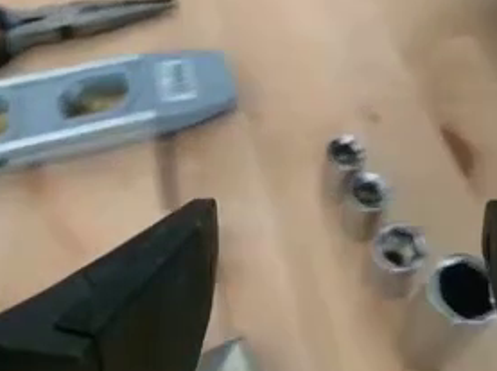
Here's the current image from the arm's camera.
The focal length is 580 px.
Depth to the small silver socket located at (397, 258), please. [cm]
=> Its depth is about 21.2 cm.
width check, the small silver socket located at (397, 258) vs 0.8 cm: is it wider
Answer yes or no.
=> Yes.
